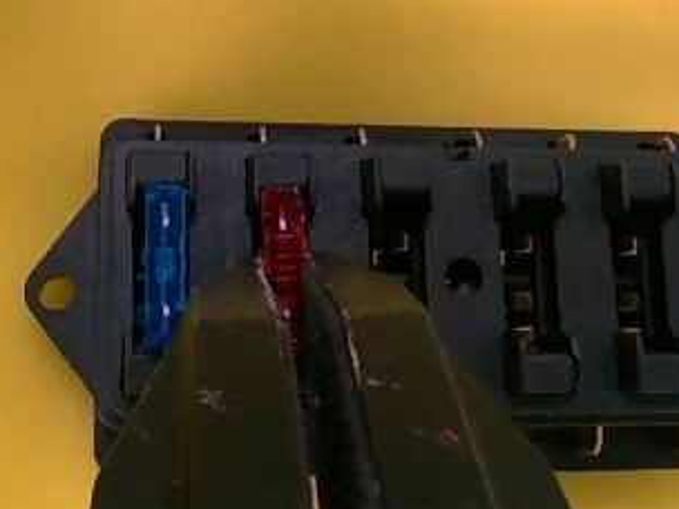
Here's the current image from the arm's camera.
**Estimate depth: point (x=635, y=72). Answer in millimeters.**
155 millimeters from the camera.

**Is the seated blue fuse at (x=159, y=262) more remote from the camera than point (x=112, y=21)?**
No.

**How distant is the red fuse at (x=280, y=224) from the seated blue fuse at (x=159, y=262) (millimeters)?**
Somewhere around 16 millimeters.

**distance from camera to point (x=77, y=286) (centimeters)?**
Its depth is about 12.2 centimeters.

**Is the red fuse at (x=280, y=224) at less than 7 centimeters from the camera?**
No.

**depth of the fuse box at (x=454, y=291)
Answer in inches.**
That's 4.8 inches.

